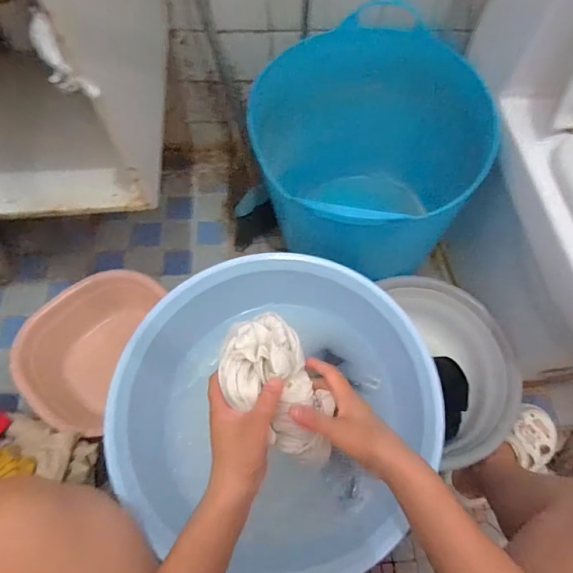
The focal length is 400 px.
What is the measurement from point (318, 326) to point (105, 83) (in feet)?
1.821

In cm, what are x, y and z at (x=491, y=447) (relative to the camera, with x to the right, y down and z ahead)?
(35.0, 27.5, 64.6)

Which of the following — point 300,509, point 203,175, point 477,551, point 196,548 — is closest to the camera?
point 477,551

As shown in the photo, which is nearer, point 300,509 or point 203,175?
point 300,509

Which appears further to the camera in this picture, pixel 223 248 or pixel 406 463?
pixel 223 248

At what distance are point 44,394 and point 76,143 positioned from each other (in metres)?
0.458

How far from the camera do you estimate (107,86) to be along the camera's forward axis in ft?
2.358

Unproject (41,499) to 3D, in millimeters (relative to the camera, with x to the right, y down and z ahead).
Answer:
(-200, 176, 340)

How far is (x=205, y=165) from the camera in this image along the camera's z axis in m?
1.081

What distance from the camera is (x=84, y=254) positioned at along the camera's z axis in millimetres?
977

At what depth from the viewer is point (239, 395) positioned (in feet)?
1.236

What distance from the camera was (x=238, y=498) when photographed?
35.8cm

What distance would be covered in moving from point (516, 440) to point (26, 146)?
0.966 meters

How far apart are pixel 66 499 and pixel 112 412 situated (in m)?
0.122

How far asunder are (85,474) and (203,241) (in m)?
0.535

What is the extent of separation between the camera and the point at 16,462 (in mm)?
564

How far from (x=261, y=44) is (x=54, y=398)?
31.74 inches

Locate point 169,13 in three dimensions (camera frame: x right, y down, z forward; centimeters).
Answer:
(-21.6, -51.0, 76.6)

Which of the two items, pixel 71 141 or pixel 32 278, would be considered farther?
pixel 32 278

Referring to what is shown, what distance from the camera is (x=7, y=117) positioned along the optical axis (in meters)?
0.674

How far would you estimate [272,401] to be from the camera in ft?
1.226

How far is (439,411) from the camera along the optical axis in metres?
0.477

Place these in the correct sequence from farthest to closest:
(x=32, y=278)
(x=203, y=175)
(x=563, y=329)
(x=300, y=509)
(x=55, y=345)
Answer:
(x=203, y=175)
(x=32, y=278)
(x=55, y=345)
(x=563, y=329)
(x=300, y=509)
